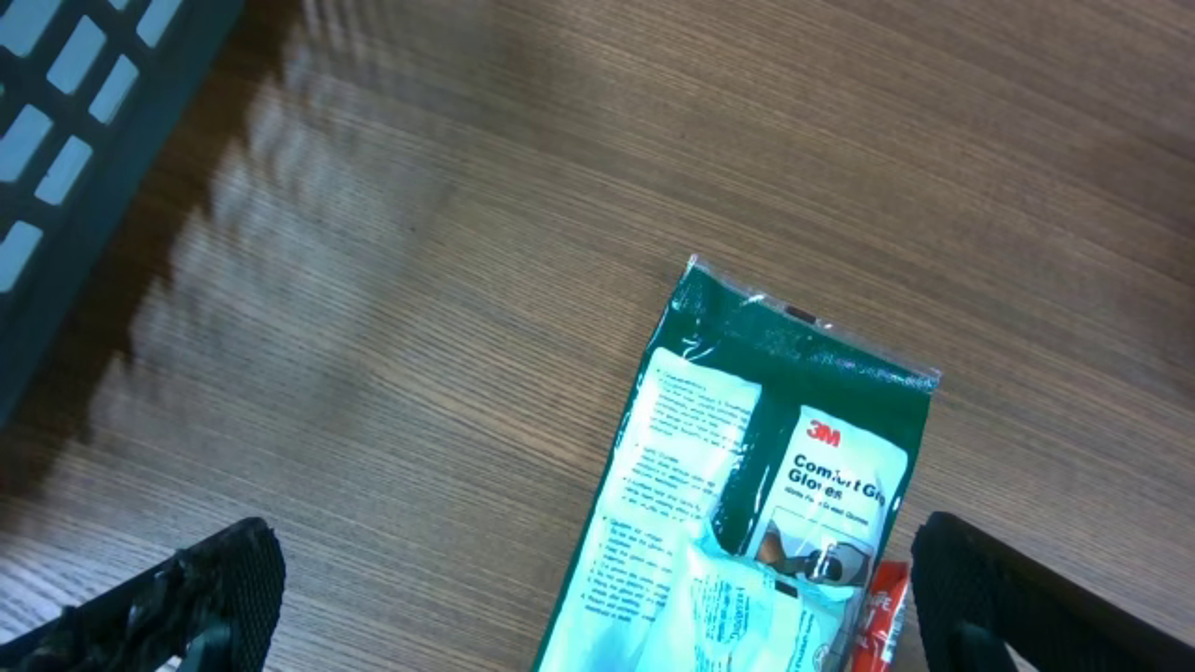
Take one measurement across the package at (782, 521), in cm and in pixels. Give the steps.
Physical span ≈ 12.6 cm
Opposite edges: (610, 461), (878, 555)
Span in the image = √((878 − 610)² + (555 − 461)²) = 284 px
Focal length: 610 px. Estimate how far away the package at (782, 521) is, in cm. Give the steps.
Distance = focal length × physical span / span in the image = 610 × 12.6 / 284 = 27.1 cm
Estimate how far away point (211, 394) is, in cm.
26.6
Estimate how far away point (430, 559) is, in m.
0.26
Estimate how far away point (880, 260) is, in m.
0.31
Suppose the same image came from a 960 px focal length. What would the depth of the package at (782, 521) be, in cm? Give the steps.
Distance = focal length × physical span / span in the image = 960 × 12.6 / 284 = 42.6 cm
